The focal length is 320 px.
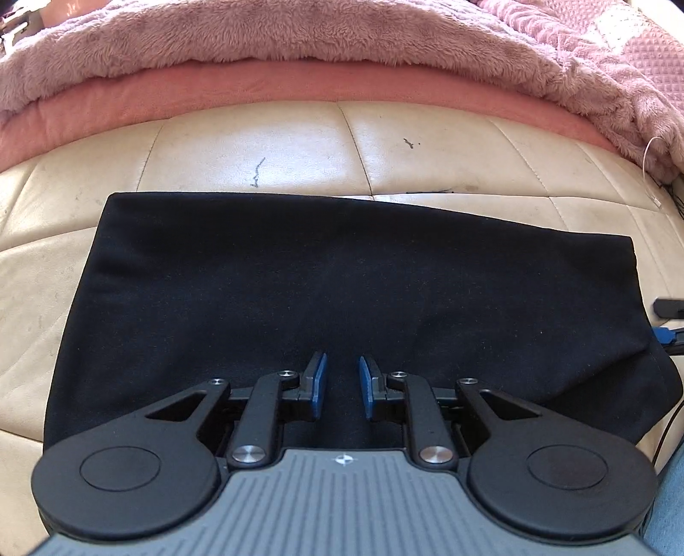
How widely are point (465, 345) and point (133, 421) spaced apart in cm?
15.5

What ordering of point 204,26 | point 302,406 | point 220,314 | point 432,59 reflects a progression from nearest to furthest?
point 302,406
point 220,314
point 204,26
point 432,59

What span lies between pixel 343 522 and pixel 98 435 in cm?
6.0

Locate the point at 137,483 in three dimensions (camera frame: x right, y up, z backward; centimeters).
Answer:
(-4.0, -3.9, -4.4)

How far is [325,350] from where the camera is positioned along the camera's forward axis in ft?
0.51

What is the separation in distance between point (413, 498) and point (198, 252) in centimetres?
17.0

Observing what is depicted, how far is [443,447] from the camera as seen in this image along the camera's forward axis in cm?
6.2

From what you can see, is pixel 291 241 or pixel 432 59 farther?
pixel 432 59

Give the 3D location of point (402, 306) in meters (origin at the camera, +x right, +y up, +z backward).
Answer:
(0.033, -0.012, -0.170)

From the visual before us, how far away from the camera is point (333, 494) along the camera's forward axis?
5.0 centimetres

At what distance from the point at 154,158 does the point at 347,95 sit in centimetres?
23.1

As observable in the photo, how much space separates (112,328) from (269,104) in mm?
283

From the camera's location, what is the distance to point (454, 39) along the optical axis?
13.20 inches

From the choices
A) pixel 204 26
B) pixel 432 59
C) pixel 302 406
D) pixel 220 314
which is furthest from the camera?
pixel 432 59

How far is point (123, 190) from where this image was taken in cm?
22.8

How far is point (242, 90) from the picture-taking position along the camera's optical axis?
0.31 meters

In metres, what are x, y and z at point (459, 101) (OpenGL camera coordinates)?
(0.162, 0.252, -0.367)

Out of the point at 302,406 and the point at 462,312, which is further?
the point at 462,312

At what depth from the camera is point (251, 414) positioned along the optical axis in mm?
75

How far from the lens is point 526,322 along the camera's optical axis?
0.17 m

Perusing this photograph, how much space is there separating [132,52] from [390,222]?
0.36 metres

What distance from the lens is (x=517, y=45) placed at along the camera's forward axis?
34.6 cm

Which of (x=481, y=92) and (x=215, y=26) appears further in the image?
(x=481, y=92)
